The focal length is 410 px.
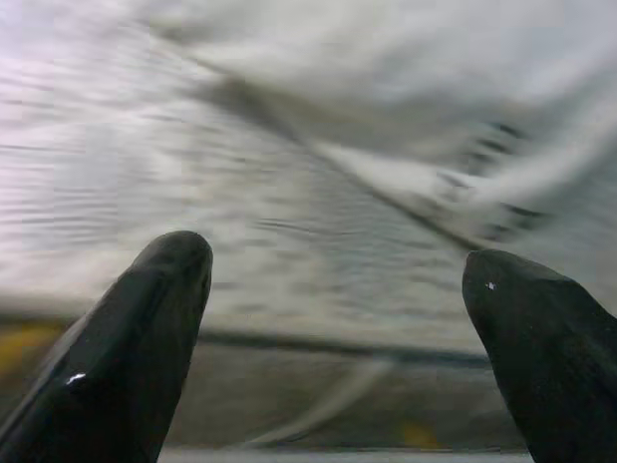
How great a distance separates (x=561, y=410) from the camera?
0.07 m

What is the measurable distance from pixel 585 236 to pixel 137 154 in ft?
0.69

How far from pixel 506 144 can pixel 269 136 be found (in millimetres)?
125

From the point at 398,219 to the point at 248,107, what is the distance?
109 mm

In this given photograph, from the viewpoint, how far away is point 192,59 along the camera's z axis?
0.23 m

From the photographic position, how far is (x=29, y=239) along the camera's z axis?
15.3 cm

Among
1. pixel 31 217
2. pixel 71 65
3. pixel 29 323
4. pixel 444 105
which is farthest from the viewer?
pixel 71 65

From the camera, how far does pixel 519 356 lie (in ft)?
0.25

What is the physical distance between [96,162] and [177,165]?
1.42 inches

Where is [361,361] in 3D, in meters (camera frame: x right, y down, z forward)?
(0.021, 0.051, 0.158)

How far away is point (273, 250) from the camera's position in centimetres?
18.0

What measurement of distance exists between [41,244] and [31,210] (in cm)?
1.9

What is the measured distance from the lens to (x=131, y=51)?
0.863ft

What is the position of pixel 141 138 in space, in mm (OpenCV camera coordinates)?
(-85, -47, 208)

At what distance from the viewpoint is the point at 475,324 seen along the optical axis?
0.316ft

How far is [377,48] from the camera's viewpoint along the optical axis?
18.4 centimetres

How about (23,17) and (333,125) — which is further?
(23,17)

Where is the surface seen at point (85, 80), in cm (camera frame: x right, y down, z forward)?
(-12.5, -8.5, 23.0)

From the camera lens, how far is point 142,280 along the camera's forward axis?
72mm

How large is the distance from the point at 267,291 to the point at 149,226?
5.8cm

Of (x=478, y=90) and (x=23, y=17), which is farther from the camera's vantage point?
(x=23, y=17)

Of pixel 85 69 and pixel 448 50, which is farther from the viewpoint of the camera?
pixel 85 69

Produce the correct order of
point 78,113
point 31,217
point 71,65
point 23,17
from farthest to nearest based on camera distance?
point 23,17 → point 71,65 → point 78,113 → point 31,217
